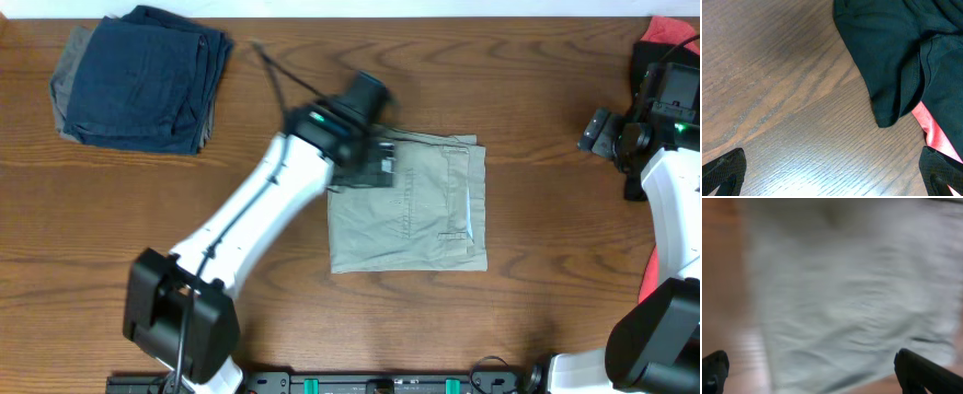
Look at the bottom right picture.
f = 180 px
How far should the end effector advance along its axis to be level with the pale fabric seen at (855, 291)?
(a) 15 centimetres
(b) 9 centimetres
a
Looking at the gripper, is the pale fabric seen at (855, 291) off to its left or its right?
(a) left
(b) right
b
